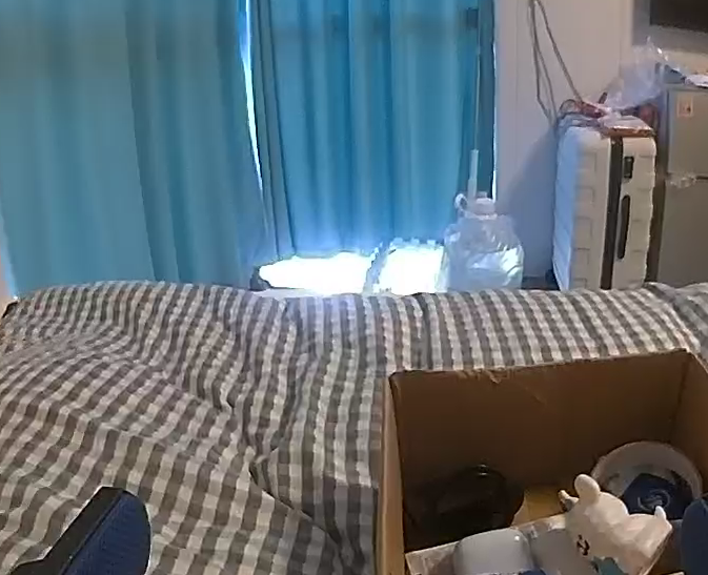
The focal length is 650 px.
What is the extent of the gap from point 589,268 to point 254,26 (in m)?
1.497

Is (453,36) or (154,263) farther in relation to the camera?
(453,36)

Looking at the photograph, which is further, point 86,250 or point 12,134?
point 86,250

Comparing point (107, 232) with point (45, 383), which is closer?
point (45, 383)

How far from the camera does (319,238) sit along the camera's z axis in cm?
257.9

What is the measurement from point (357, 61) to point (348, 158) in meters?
0.376

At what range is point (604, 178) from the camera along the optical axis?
190.5 cm

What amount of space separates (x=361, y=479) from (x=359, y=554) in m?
0.066

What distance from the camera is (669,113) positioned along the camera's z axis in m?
1.855

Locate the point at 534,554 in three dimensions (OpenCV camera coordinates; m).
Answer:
(0.111, 0.167, 0.370)

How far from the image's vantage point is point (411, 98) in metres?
2.373

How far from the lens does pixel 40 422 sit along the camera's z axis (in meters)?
0.441

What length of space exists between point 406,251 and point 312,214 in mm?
479

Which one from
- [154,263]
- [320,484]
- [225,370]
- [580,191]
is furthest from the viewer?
[580,191]

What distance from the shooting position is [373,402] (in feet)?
1.759

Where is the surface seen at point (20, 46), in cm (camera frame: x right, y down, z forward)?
(-60.8, -43.4, 100.1)

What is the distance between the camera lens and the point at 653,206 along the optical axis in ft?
6.443

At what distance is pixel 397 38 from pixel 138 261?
134.8 cm

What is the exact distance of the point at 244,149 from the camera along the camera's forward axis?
2347 millimetres

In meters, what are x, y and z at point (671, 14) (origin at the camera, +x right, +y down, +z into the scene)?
(1.132, -1.014, 2.005)

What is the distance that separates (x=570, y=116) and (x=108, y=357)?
195.5cm

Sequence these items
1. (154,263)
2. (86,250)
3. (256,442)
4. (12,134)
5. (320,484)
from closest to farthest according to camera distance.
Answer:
(320,484) < (256,442) < (12,134) < (86,250) < (154,263)

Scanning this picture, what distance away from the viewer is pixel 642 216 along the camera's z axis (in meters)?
1.929
